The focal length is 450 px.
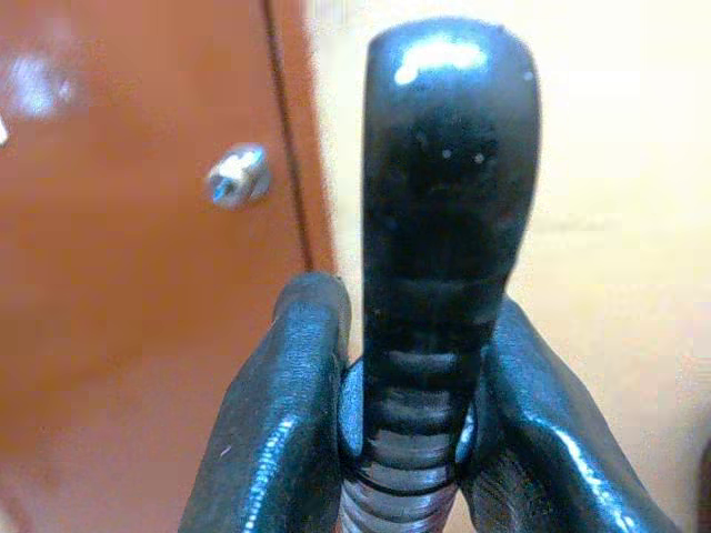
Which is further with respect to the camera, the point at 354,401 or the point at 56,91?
the point at 56,91

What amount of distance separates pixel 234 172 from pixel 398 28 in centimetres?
47.4

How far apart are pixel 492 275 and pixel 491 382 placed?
0.063 feet

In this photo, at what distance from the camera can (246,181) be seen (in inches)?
20.01

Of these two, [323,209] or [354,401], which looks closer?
[354,401]

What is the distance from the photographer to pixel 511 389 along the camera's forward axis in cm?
6.3

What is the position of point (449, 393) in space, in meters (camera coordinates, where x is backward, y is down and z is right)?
(-0.064, 0.019, 0.013)

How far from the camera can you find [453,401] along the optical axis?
65 mm

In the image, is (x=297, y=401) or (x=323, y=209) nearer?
(x=297, y=401)

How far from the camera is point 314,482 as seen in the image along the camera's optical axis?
0.060 m

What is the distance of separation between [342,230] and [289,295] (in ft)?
1.442

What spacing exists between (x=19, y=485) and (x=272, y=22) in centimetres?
107.4

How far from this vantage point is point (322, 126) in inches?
18.88

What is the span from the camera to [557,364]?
67mm

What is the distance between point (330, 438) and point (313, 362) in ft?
0.036

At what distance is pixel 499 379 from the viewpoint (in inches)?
2.58

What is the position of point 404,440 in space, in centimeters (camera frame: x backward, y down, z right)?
(-6.8, 2.7, 0.7)

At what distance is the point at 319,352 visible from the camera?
6.8 centimetres

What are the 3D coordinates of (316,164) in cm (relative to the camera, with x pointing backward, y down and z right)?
(-50.0, -10.7, -4.4)

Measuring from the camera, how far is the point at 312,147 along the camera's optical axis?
0.493m
